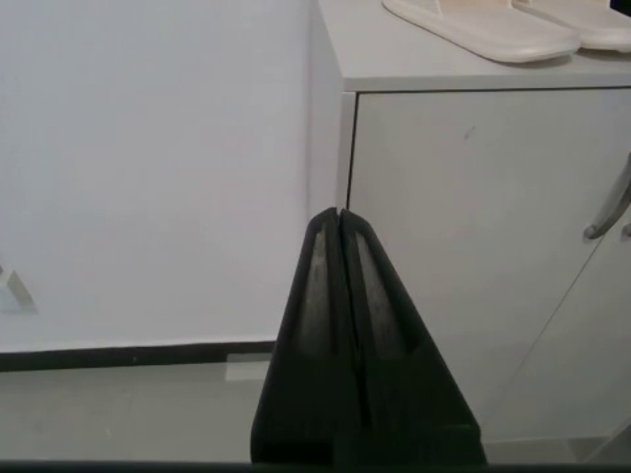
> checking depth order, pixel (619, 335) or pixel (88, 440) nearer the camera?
Pixel (619, 335) is closest.
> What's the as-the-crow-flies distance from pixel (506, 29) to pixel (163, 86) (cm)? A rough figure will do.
They're about 36 centimeters apart.
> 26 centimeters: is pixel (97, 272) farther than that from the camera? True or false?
True
